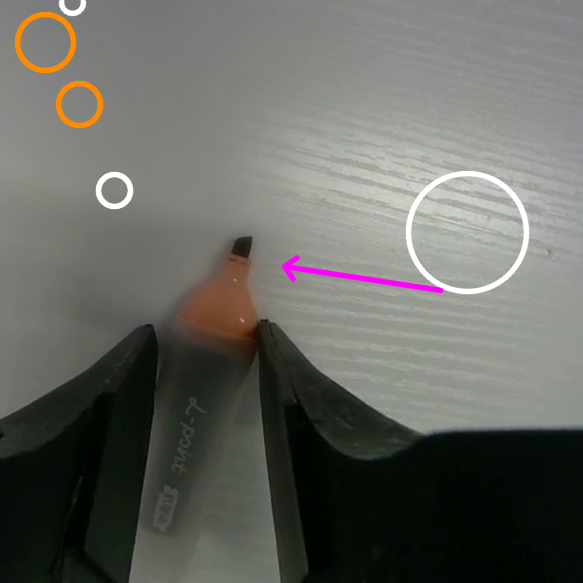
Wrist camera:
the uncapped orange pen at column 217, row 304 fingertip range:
1 cm
